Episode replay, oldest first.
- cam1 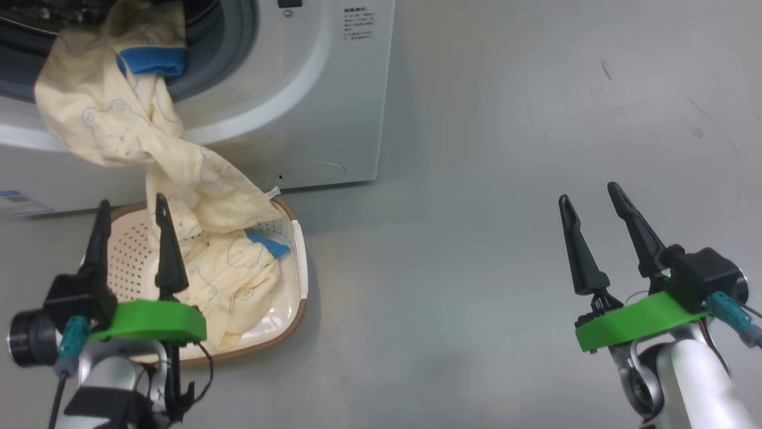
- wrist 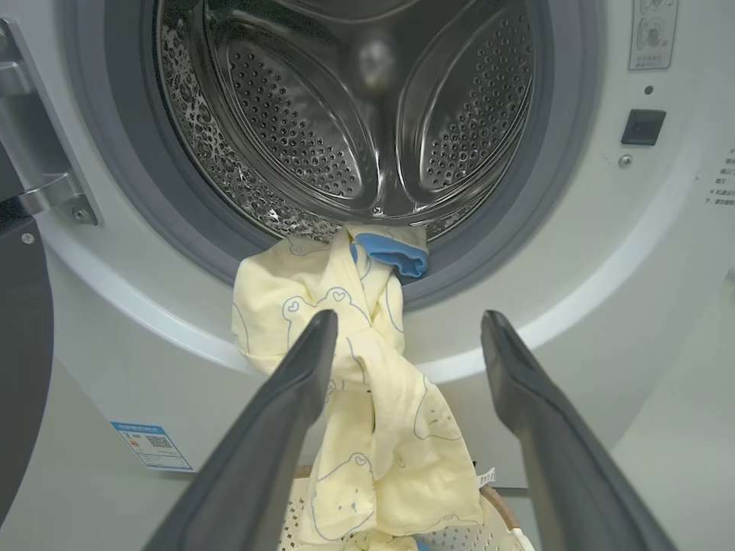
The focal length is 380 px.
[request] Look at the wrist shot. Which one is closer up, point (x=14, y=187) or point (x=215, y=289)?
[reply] point (x=14, y=187)
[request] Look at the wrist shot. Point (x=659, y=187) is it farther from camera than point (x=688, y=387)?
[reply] No
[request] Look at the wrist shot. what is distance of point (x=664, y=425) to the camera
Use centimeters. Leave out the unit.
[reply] 54.0
